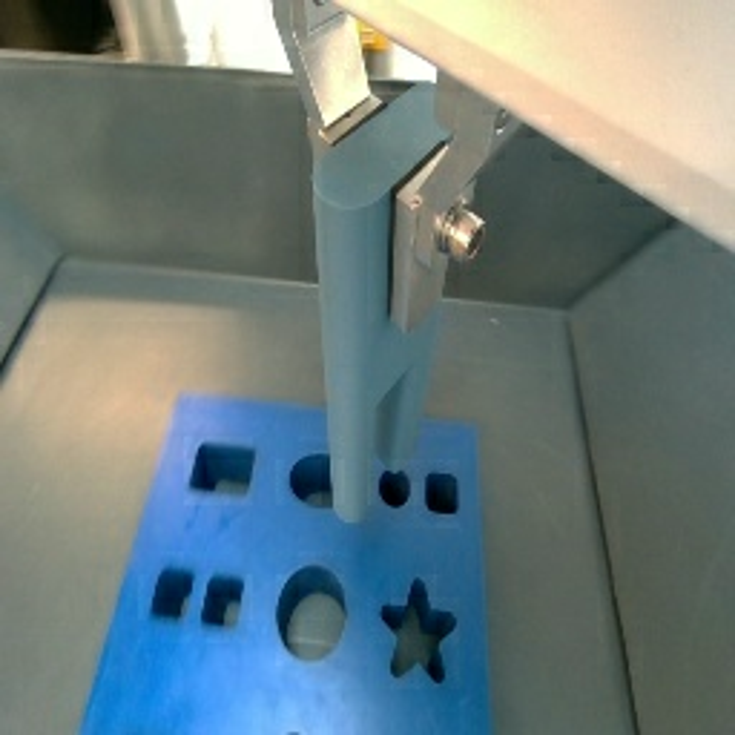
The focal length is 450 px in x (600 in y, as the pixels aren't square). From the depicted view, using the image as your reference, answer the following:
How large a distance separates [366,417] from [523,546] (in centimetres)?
22.9

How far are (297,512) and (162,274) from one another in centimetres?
27.7

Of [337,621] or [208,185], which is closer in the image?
[337,621]

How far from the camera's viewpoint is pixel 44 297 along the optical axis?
45.4 centimetres

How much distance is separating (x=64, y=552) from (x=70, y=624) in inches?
1.69

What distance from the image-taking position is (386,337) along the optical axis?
152mm

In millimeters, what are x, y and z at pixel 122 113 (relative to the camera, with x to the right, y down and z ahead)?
(-209, -168, 392)

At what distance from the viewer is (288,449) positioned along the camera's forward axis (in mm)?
324

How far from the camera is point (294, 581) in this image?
0.291m

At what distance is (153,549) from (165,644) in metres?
0.047

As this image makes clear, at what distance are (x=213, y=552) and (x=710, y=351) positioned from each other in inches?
14.55

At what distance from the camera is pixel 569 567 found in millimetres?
337

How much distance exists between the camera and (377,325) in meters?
0.145

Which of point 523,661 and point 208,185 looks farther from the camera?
point 208,185

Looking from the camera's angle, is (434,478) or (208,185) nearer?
(434,478)

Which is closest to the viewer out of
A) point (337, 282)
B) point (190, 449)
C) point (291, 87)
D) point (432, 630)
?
point (337, 282)

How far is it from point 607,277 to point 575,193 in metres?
0.078

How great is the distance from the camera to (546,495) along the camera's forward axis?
0.363 m

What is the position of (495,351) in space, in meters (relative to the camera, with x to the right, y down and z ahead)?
(0.130, -0.011, 0.427)

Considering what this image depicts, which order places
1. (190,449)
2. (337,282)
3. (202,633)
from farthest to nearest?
(190,449)
(202,633)
(337,282)

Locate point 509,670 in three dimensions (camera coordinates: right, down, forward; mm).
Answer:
(103, 156, 305)

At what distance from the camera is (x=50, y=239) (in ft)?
1.543

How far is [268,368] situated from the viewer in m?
0.416
